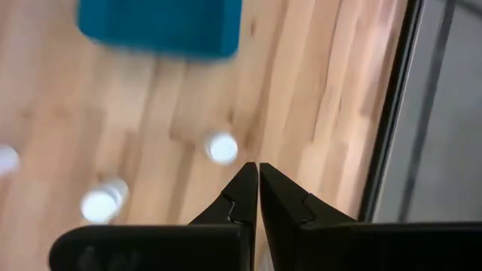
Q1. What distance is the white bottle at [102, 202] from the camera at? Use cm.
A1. About 27.5 cm.

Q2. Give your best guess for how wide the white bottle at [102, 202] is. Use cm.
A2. I'd estimate 4.0 cm.

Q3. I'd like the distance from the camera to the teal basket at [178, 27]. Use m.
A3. I'd say 0.353 m.

